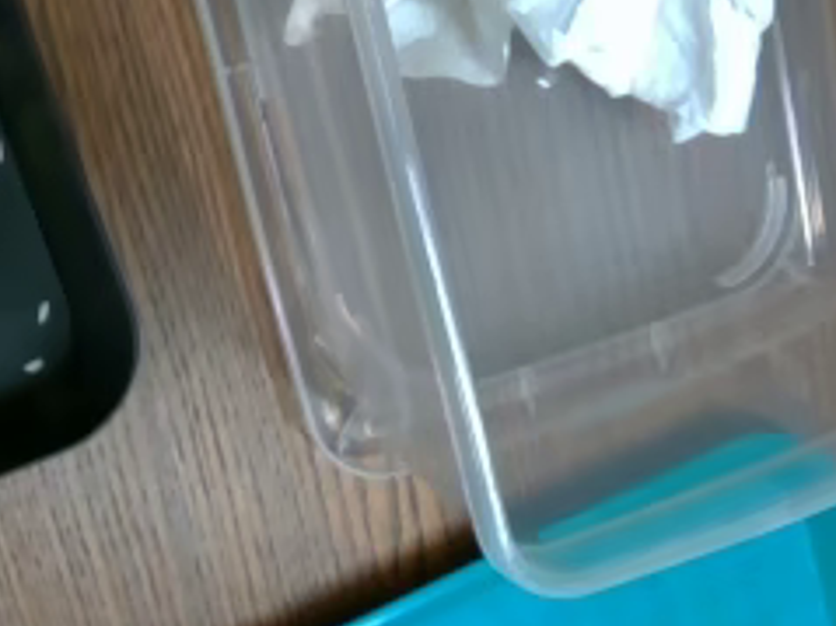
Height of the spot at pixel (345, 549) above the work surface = 0 millimeters
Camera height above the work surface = 296 millimeters
